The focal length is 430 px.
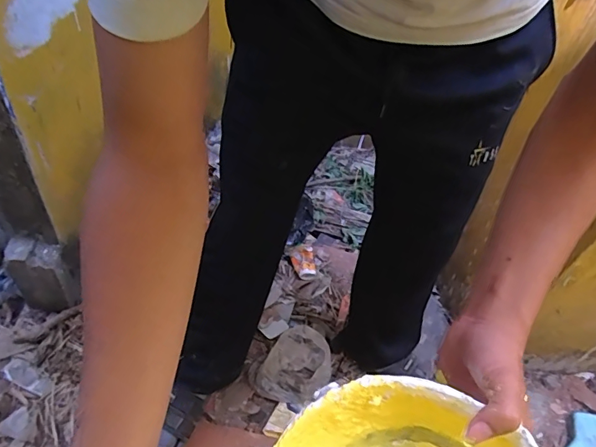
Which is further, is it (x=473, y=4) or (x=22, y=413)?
(x=22, y=413)

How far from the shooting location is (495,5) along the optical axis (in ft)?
1.468

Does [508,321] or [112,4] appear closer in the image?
[112,4]

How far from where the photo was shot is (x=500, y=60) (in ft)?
1.617

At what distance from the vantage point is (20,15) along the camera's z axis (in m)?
0.649

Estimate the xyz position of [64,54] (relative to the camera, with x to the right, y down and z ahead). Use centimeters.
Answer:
(-41.4, -30.0, 77.2)

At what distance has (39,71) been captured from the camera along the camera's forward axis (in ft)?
2.335

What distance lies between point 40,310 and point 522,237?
959 mm

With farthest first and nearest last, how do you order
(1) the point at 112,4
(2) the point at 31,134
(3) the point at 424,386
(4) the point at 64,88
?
(4) the point at 64,88
(2) the point at 31,134
(3) the point at 424,386
(1) the point at 112,4

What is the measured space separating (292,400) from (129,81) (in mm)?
784

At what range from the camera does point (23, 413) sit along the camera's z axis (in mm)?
799

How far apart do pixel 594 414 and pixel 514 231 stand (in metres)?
0.787

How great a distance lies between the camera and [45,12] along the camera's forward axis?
706mm

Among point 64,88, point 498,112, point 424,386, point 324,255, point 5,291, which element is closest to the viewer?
point 424,386

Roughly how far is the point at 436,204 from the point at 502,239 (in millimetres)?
280

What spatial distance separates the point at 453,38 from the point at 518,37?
8.4 centimetres

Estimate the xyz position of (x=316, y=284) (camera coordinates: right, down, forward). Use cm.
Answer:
(4.8, 16.0, 113.3)

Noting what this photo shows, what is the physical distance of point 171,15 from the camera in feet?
0.792

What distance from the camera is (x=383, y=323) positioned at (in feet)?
2.646

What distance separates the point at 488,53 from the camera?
48.8cm

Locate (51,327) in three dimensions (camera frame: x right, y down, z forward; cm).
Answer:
(-51.0, 21.6, 90.0)

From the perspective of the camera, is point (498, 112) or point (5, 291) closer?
point (498, 112)

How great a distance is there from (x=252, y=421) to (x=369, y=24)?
29.70 inches
